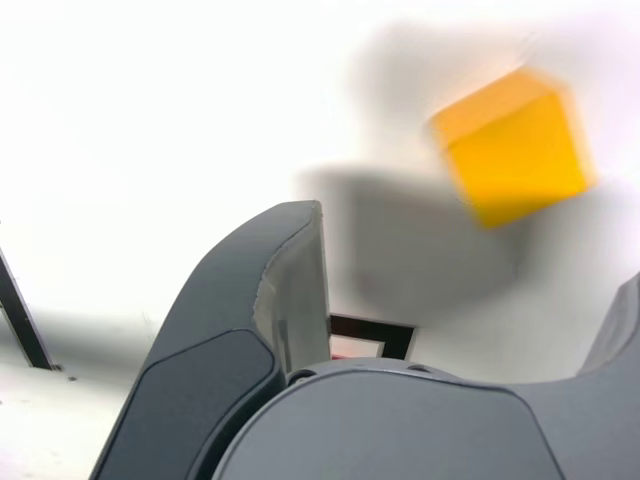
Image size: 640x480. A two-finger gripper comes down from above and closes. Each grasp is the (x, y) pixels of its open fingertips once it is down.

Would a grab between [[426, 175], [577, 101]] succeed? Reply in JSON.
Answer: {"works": true}

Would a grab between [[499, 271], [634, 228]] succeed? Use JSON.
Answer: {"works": false, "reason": "misses"}

